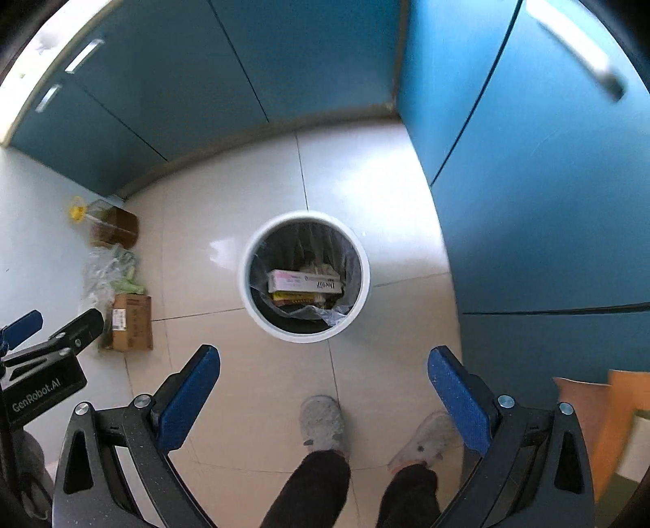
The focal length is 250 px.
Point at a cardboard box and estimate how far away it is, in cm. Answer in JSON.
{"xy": [132, 310], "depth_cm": 68.3}
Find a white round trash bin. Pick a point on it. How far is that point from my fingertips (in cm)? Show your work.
Where the fingertips would meet: at (326, 343), depth: about 12.9 cm
White round trash bin: at (296, 239), depth: about 55.3 cm
Forward = object depth - fingertip depth = 55.3 - 12.9 = 42.4 cm
Right of the fingertips: about -6.2 cm
Down from the fingertips: about -11.4 cm
Straight-line distance = sqrt(forward^2 + right^2 + down^2) = sqrt(42.4^2 + (-6.2)^2 + (-11.4)^2) = 44.3 cm
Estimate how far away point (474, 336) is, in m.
0.48
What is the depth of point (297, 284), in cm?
56.7
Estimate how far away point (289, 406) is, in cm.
67.8
